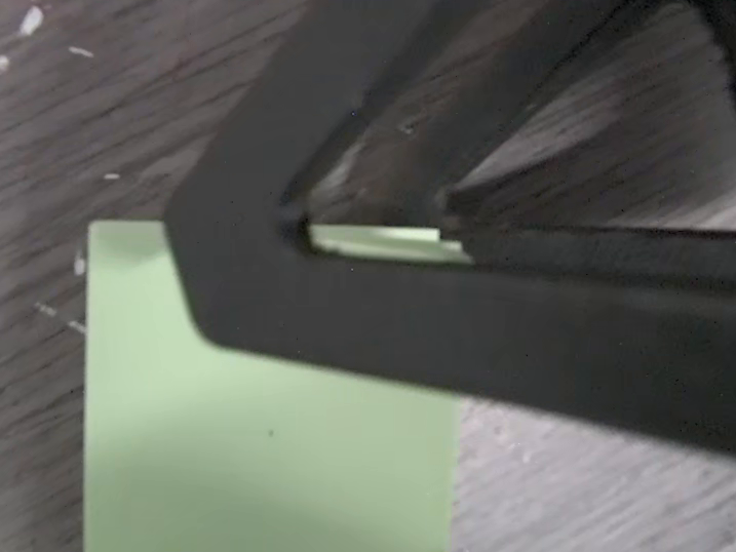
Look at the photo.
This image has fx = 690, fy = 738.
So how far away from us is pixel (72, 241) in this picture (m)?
0.109 m
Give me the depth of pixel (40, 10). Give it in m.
0.104 m
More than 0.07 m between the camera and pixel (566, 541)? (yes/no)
Yes
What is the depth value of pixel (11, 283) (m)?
0.107 m
